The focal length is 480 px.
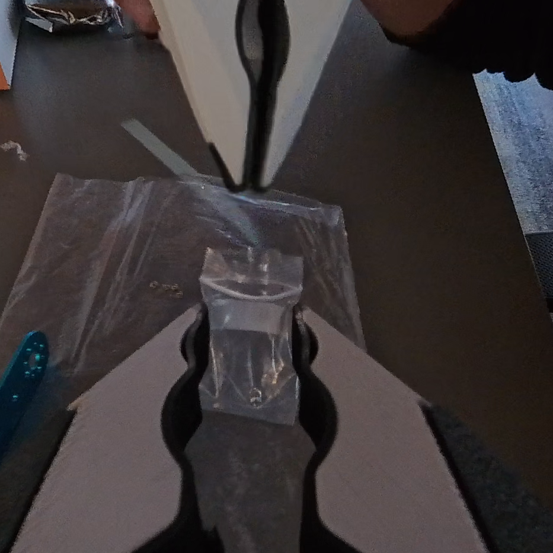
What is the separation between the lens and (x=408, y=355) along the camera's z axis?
235 millimetres

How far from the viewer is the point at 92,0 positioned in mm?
418

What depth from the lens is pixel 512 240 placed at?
0.303m

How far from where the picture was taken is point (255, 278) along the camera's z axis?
142 mm

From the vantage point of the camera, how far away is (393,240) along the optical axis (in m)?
0.291

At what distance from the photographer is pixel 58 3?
40.7 centimetres

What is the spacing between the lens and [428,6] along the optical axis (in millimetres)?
355

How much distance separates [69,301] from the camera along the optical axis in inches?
9.20
